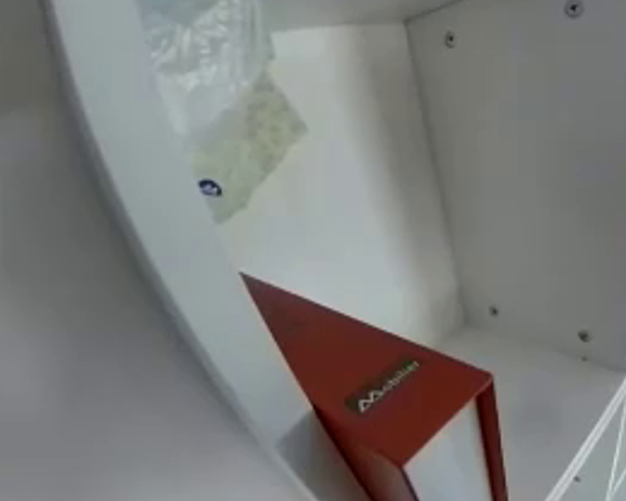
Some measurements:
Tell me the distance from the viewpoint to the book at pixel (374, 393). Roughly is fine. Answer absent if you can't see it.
About 4 inches.
